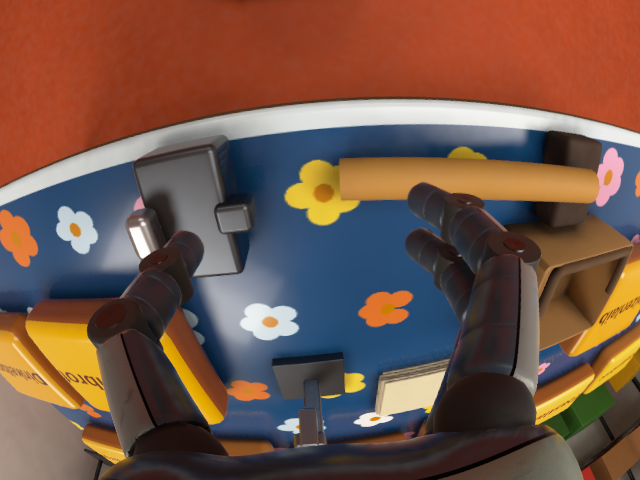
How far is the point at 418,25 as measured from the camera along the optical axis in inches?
32.92

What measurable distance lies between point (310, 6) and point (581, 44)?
1376 mm

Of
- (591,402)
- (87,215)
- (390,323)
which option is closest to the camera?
(87,215)

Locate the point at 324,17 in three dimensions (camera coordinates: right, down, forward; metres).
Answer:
(0.016, -0.780, 0.816)

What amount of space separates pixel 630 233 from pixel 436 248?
0.743m

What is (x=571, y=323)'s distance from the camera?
387 millimetres

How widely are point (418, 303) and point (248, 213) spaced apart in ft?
0.977

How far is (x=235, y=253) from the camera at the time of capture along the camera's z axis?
284mm

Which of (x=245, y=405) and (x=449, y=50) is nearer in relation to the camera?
(x=245, y=405)

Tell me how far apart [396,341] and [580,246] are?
0.331m

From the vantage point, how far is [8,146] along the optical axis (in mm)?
839

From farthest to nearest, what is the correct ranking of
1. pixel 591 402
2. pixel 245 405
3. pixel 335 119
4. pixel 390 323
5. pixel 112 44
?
pixel 591 402 > pixel 112 44 > pixel 245 405 > pixel 390 323 > pixel 335 119

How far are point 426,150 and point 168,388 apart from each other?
323 millimetres

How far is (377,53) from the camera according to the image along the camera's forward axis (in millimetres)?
893

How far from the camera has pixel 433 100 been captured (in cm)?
28.0

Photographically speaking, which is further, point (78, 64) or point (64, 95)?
point (64, 95)

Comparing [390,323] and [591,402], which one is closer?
[390,323]

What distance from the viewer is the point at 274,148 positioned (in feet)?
0.958

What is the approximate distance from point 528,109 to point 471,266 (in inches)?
13.66

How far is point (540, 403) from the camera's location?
630 millimetres

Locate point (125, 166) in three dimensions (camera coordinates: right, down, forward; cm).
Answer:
(-22.8, -8.6, 28.2)

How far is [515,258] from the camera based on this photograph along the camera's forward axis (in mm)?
64

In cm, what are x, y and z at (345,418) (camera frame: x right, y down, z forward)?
(6.1, 42.6, 60.5)
